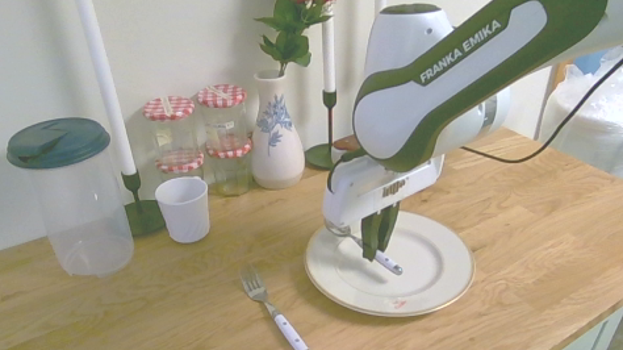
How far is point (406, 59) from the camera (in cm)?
56.4
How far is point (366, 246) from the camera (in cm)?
77.2
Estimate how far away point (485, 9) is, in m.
0.398
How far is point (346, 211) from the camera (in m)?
0.654
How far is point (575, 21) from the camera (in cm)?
35.8
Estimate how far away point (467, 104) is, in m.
0.433
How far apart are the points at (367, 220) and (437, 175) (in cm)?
12.3
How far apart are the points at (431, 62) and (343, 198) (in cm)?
23.1
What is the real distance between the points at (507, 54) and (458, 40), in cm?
4.5
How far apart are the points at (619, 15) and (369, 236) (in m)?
0.439
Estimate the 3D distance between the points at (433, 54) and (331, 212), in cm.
26.2
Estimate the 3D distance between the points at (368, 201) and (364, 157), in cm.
6.1
